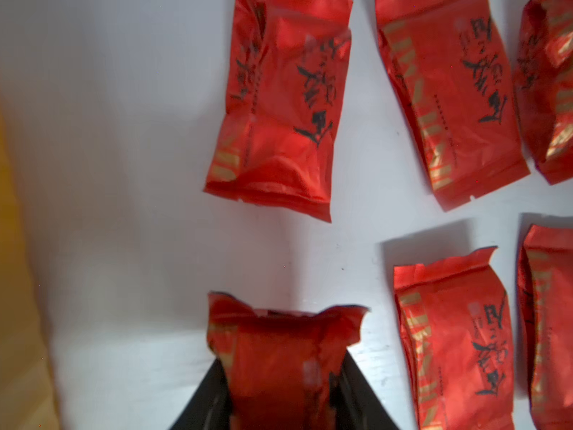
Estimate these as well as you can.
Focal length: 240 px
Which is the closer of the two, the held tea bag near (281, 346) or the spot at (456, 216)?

the held tea bag near (281, 346)

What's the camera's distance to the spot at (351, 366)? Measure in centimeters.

8 centimeters

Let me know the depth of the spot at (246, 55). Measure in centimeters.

11 centimeters

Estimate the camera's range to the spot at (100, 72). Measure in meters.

0.11 meters

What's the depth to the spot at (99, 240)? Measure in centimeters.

11 centimeters

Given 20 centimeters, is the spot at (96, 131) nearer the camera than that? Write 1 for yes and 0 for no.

1

